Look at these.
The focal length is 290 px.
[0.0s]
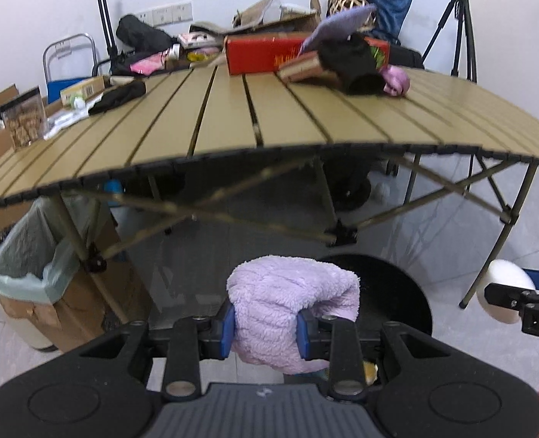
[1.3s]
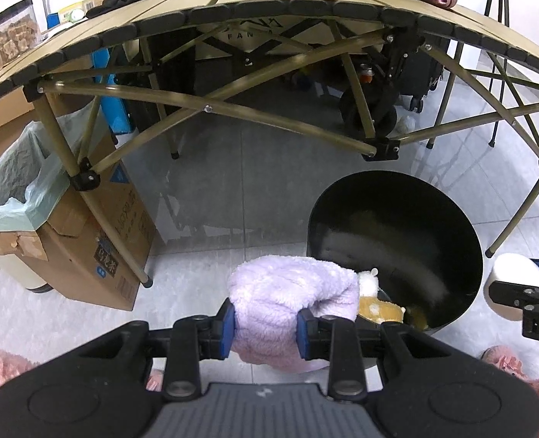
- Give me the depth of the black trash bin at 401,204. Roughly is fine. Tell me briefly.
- Close to 38 centimetres.
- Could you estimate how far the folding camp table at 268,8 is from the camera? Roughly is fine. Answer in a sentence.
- Its depth is about 14 centimetres.
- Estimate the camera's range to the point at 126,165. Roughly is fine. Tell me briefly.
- 82 centimetres, roughly.
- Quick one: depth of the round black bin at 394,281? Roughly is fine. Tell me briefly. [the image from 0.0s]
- Estimated at 41 centimetres.
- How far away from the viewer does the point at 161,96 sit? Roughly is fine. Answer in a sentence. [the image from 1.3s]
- Its depth is about 25 centimetres.
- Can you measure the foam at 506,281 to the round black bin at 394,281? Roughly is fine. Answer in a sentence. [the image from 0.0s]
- My estimate is 24 centimetres.
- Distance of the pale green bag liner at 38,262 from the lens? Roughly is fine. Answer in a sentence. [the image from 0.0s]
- It's 47 centimetres away.
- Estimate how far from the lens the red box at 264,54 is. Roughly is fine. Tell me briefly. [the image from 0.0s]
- Somewhere near 47 centimetres.
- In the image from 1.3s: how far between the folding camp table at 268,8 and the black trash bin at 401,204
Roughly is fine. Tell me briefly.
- 33 centimetres
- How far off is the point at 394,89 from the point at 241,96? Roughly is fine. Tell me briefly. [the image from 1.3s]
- Approximately 58 centimetres.
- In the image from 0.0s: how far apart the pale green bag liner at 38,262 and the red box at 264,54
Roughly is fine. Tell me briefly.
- Best guess: 63 centimetres.
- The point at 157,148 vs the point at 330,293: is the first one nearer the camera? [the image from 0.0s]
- No
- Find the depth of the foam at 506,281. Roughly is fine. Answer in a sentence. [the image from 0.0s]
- The camera is 17 centimetres from the foam at 506,281.
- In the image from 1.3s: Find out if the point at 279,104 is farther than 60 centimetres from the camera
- Yes
